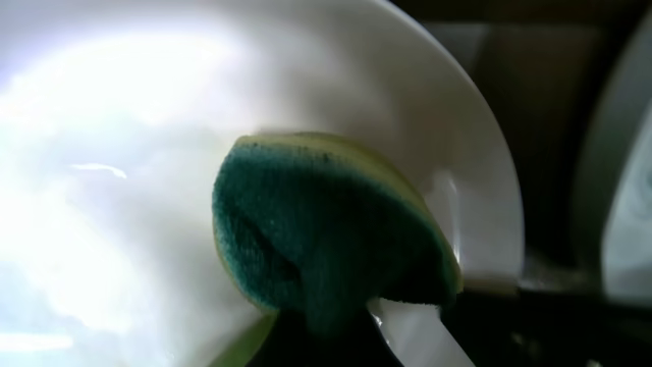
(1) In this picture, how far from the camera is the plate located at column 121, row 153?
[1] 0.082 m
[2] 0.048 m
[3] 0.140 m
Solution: 1
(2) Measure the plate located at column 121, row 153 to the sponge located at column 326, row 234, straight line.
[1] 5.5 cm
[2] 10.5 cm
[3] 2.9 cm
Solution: 1
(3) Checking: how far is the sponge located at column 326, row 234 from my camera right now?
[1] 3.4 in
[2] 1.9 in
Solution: 1
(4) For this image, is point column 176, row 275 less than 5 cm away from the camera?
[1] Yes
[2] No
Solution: 2
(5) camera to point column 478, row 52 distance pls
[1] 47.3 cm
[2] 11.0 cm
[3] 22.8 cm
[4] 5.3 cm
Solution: 2
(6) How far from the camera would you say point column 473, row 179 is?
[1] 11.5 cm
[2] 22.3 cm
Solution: 1
